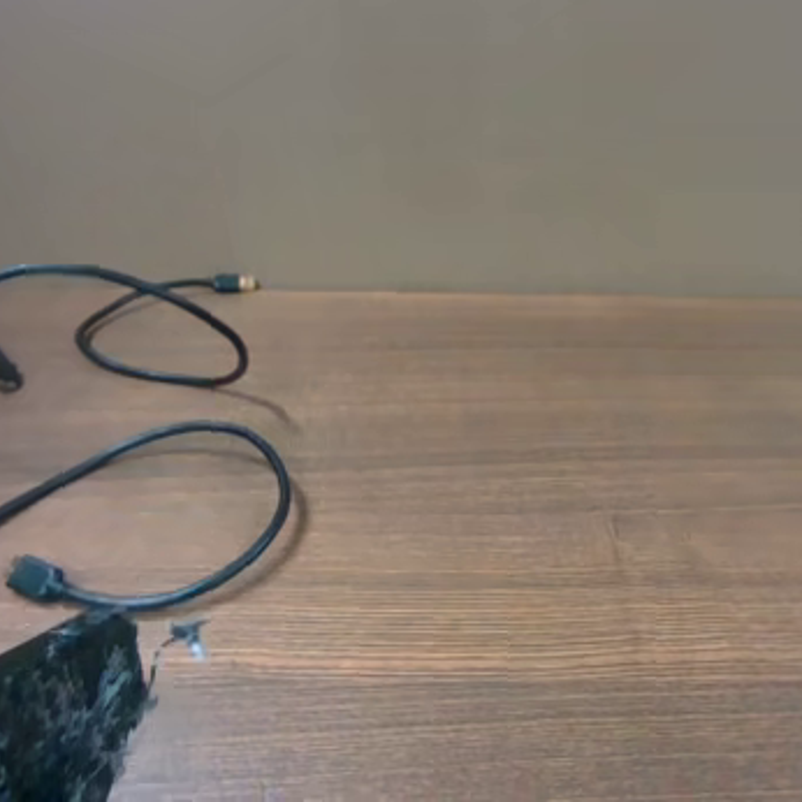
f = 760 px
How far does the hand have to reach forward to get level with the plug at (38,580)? 181 mm
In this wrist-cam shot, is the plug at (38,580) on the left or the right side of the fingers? left
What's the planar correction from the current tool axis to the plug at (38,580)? left 204 mm; down 145 mm
